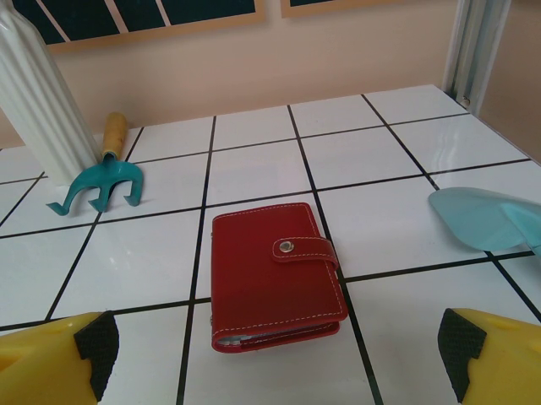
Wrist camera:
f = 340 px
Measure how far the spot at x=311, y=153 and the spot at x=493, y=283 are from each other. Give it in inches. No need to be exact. About 8 in apart.
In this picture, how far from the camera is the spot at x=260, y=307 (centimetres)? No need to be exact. About 19 cm from the camera.
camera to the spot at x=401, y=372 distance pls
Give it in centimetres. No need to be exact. 17 cm, roughly.
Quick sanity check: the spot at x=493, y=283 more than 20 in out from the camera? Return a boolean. false
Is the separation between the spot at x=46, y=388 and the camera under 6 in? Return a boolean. true
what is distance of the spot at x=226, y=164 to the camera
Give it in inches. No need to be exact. Depth: 14 in.
